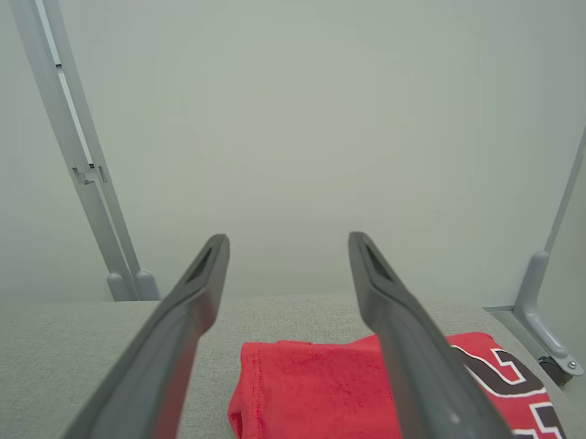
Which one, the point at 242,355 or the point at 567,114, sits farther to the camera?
the point at 567,114

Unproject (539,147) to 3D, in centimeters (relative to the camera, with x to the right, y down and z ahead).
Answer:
(49.5, -14.4, 61.4)

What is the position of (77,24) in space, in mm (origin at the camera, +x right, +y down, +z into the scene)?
(-382, -348, 498)

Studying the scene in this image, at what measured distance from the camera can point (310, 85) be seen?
1.827ft

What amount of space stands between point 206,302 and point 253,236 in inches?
23.82

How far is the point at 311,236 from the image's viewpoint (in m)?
0.690

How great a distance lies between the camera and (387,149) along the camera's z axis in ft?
2.003

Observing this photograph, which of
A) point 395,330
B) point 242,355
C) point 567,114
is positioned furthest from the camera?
point 567,114

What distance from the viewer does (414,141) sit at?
0.604 metres

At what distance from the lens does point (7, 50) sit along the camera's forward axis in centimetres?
50.5

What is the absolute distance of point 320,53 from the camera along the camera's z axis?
0.536 metres

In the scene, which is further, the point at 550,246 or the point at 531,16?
the point at 550,246

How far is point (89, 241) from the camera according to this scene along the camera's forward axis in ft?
2.225

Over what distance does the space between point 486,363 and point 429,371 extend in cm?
22.9

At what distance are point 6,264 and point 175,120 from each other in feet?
1.911

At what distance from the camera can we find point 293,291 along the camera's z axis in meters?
0.752

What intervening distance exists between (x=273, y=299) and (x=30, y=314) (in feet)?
1.199

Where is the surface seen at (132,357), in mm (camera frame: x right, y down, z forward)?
(-35, 30, 64)

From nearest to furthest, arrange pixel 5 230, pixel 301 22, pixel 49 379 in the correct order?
pixel 49 379 < pixel 301 22 < pixel 5 230

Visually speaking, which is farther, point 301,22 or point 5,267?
point 5,267

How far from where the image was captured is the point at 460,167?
0.629m

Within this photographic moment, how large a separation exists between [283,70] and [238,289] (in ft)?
1.649

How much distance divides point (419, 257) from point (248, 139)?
1.555ft
